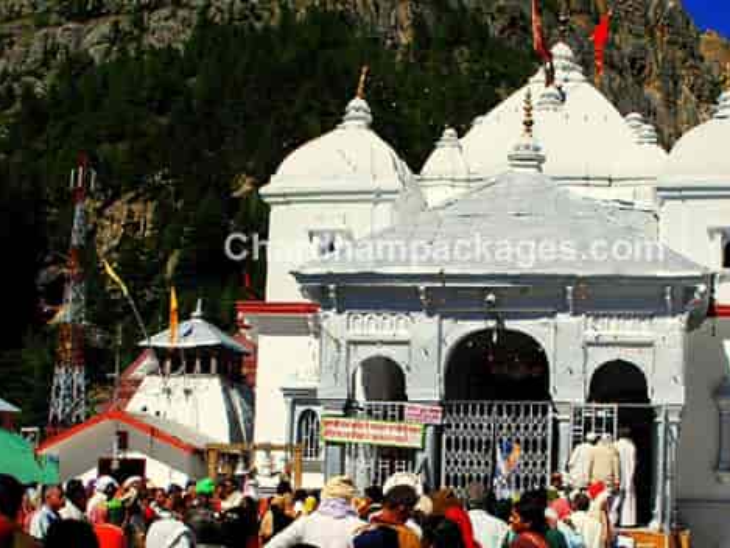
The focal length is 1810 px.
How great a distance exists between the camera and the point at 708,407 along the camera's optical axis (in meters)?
30.8

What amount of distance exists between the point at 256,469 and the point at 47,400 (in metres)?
42.3

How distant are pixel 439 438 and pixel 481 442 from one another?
69 cm

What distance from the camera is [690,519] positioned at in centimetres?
3062

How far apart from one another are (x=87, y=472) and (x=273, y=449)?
15.2 metres

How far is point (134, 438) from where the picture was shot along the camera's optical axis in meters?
45.3

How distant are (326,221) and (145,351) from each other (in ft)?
122

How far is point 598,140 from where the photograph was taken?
34.8 metres

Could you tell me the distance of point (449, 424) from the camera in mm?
26738

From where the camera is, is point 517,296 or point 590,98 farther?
point 590,98

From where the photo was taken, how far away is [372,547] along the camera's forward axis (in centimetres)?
911

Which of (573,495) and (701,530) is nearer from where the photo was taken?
(573,495)

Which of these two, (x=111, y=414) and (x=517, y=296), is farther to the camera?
(x=111, y=414)

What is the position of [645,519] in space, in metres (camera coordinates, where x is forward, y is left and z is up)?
(28.03, -4.36, -3.82)

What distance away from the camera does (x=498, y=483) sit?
26010 mm

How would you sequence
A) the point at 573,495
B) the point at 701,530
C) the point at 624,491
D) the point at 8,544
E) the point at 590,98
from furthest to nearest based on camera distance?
the point at 590,98 → the point at 701,530 → the point at 624,491 → the point at 573,495 → the point at 8,544

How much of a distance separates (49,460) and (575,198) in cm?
1974

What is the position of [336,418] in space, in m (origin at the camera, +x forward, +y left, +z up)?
(26.39, 0.41, -2.10)

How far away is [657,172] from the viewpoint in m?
33.9

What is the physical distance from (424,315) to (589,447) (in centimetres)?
448

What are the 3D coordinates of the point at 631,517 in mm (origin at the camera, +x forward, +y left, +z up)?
(26439, -3905, -3576)

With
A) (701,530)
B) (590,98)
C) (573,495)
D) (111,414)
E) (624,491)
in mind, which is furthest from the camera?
(111,414)

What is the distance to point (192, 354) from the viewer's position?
186ft
